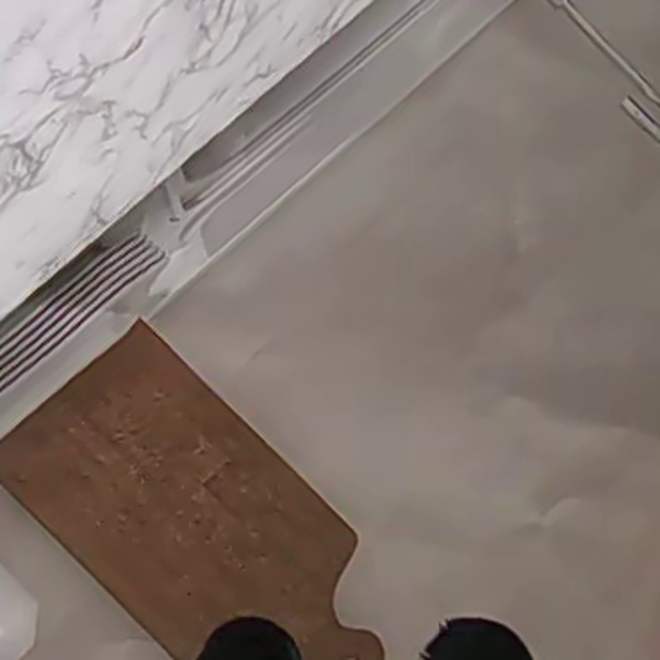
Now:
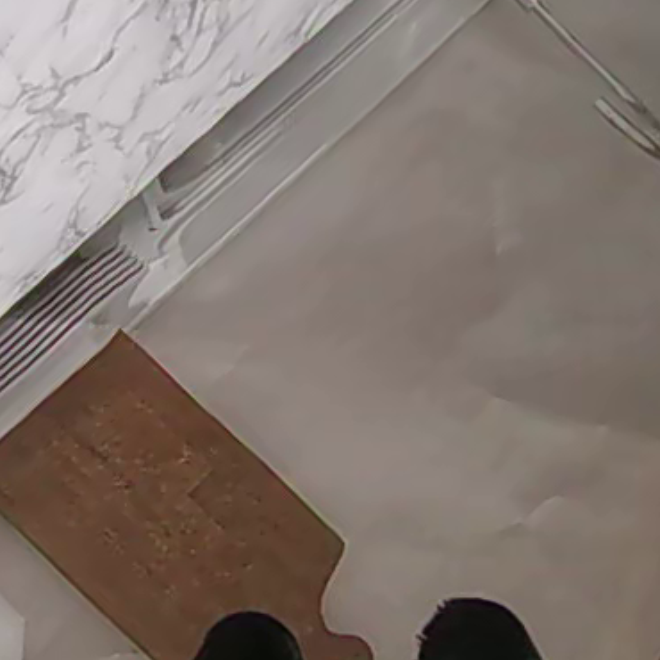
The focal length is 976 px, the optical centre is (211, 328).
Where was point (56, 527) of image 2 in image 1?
[71, 512]
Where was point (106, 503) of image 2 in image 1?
[121, 491]
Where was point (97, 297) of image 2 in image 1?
[117, 285]
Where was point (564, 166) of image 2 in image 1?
[589, 166]
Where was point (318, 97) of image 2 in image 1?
[343, 90]
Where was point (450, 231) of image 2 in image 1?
[472, 228]
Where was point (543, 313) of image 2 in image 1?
[563, 312]
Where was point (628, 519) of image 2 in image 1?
[644, 522]
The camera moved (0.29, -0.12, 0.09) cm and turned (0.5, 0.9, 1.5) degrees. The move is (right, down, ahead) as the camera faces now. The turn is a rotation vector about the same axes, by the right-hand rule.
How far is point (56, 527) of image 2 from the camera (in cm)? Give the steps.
In image 1: (71, 512)
Lens distortion: small
Corrected for the turn = (71, 512) rotated by (-0.5, -0.9, -1.5) degrees = (60, 525)
Disparity in x = 60 - 56 = 4 px, too small to triangulate
Depth by eye: about 69.5 cm
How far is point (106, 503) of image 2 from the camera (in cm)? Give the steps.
In image 1: (121, 491)
Lens distortion: small
Corrected for the turn = (121, 491) rotated by (-0.5, -0.9, -1.5) degrees = (110, 503)
Disparity in x = 110 - 106 = 4 px, too small to triangulate
Depth by eye: about 70.7 cm
